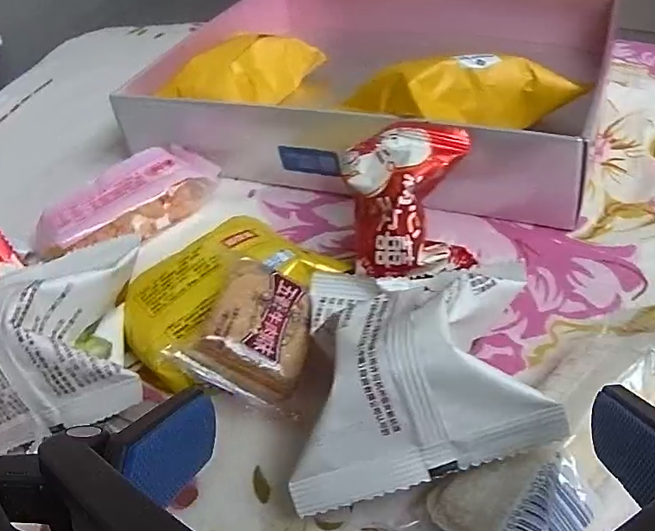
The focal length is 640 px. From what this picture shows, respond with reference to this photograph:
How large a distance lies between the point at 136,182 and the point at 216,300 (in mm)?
113

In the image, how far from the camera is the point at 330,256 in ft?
0.900

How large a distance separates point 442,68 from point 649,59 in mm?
192

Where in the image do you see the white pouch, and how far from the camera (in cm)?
[414, 396], 16.6 cm

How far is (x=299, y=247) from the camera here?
0.869 feet

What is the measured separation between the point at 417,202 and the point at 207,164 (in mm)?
129

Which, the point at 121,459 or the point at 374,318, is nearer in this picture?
the point at 121,459

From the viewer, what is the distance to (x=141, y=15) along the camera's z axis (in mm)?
785

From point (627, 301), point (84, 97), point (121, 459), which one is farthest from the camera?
point (84, 97)

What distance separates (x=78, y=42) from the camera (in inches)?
21.67

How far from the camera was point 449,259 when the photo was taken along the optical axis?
0.819 feet

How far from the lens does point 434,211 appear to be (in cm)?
28.7

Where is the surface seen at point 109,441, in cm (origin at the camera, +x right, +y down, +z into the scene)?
(-3.6, 2.8, 9.8)

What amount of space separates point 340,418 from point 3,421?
125mm

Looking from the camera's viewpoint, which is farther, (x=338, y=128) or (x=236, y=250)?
(x=338, y=128)

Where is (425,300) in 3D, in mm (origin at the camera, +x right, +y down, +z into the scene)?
(28, 10, 187)

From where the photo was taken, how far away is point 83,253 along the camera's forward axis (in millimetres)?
234

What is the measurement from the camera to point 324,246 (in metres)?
0.281
